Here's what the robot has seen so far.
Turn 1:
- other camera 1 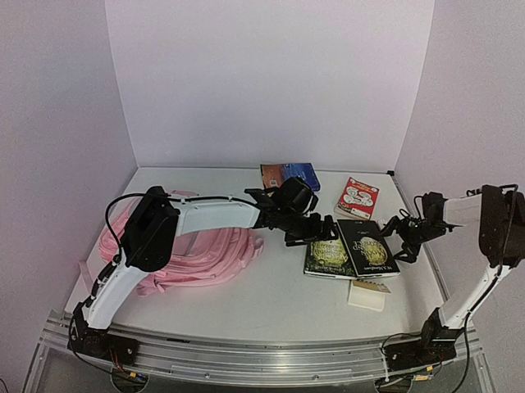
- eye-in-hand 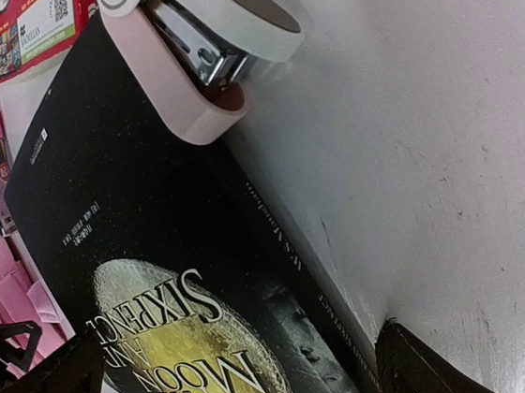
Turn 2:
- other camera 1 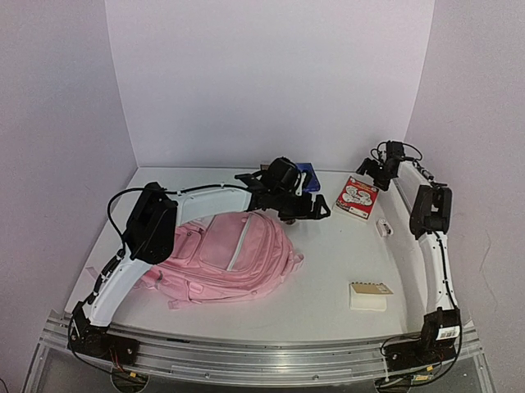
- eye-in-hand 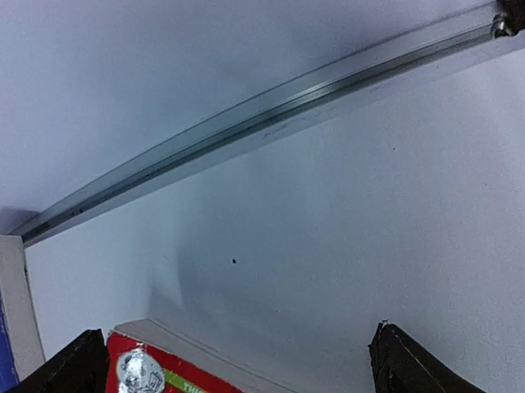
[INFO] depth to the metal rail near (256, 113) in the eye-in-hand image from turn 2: 0.16 metres
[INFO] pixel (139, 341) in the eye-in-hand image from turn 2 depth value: 0.12 metres
